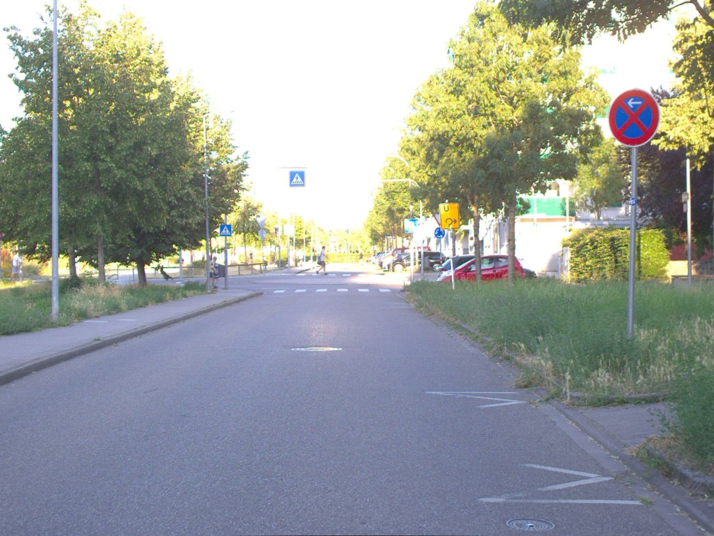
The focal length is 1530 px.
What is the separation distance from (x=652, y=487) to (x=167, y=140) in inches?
1381

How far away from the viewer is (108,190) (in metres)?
44.7

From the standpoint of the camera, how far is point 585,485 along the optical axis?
9919 mm

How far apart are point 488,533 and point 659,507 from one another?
1.33 metres

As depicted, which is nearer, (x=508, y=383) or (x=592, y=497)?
(x=592, y=497)

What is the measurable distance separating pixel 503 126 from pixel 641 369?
3010cm

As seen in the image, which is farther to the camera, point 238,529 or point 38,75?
point 38,75

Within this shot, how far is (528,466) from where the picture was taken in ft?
35.3

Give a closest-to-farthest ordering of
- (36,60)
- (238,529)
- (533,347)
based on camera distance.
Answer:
(238,529) → (533,347) → (36,60)

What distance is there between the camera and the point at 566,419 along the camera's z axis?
13844 millimetres

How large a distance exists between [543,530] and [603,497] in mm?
1181

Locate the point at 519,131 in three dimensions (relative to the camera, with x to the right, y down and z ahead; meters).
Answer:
(4.44, -3.72, 41.88)

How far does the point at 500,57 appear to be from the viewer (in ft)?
135

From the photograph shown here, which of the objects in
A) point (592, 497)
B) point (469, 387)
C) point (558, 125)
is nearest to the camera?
point (592, 497)

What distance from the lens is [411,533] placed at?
8.21m

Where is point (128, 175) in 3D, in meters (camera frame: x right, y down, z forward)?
(-6.38, -2.57, 42.61)

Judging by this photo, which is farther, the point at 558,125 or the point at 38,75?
the point at 38,75

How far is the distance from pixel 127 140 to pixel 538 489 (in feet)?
113

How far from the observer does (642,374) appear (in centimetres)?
1485

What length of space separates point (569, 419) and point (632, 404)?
0.62 metres

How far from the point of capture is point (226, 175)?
207 ft

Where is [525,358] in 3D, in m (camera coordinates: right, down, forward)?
(2.16, 1.14, 19.61)

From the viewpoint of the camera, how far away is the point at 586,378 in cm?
1485
